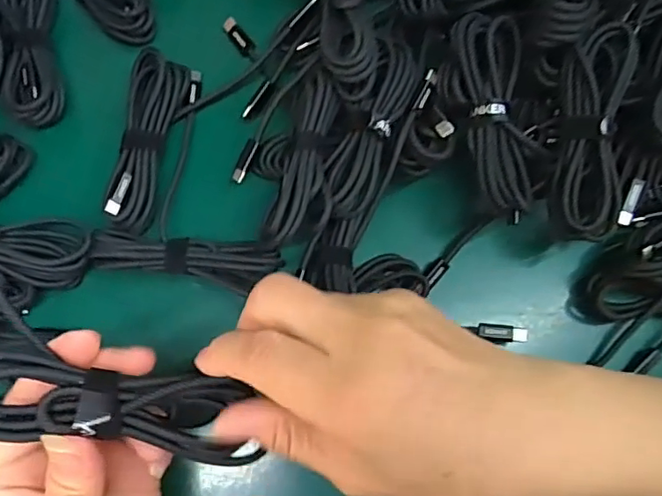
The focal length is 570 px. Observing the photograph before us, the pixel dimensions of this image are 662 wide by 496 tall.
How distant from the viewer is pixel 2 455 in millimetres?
210

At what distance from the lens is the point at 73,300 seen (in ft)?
1.065

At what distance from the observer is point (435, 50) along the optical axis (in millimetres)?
343

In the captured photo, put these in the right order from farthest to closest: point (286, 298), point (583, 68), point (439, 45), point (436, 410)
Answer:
point (439, 45) > point (583, 68) > point (286, 298) > point (436, 410)

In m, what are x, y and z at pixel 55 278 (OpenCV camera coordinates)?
(-0.156, 0.017, 0.316)

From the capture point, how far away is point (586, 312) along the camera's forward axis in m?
0.352

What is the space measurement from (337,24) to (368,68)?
0.109 feet

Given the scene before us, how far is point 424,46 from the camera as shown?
34.7cm

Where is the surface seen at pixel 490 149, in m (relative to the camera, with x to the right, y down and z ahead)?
(0.084, -0.051, 0.312)

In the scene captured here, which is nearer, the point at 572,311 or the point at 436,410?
the point at 436,410

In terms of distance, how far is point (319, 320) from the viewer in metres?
0.188

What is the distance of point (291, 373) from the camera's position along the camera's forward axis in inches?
7.02

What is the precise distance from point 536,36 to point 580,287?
14.8 cm

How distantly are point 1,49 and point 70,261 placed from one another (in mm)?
143

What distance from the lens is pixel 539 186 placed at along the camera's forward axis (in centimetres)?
33.2

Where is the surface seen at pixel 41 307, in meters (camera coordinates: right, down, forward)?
(-0.169, 0.035, 0.323)

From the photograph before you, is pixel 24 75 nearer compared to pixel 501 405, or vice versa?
pixel 501 405

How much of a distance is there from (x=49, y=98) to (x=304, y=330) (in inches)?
9.72

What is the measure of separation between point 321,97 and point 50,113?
0.537 ft

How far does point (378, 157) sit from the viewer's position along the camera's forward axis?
1.049 ft

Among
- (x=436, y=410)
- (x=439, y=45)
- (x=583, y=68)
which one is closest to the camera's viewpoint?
(x=436, y=410)

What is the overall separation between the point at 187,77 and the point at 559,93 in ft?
0.706

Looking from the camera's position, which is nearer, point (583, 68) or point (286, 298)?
point (286, 298)
